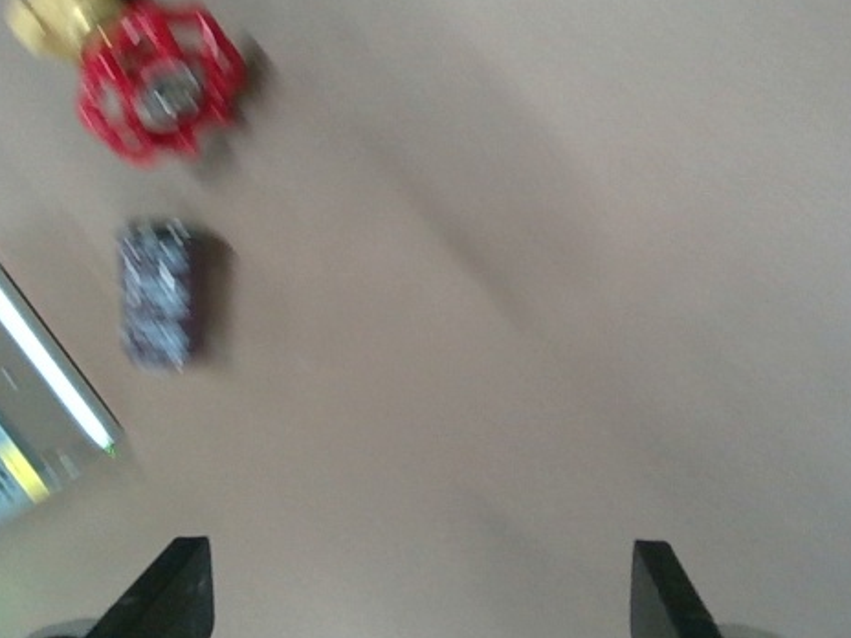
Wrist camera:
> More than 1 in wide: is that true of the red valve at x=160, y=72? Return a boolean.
True
